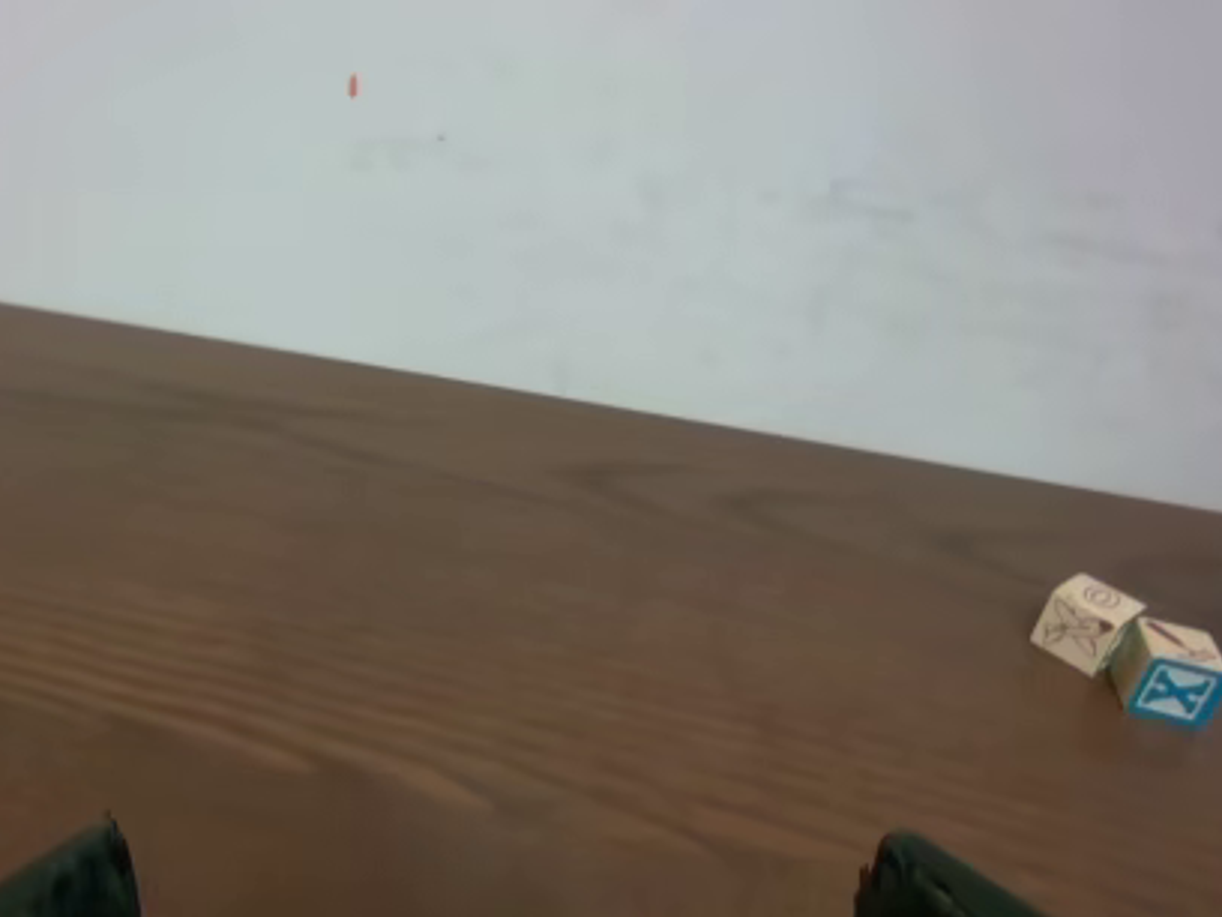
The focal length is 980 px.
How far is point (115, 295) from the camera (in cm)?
63.9
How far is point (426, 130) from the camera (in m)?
0.553
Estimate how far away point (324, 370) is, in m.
0.619
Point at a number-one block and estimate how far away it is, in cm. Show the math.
Location: (1169, 663)
Opposite edges: (1161, 718), (1182, 627)
Apparent span = √((1182 - 1161)² + (718 - 627)²) = 93 px
True span ≈ 3.9 cm
Depth = focal length × true span / apparent span = 980 × 3.9 / 93 = 41.1 cm
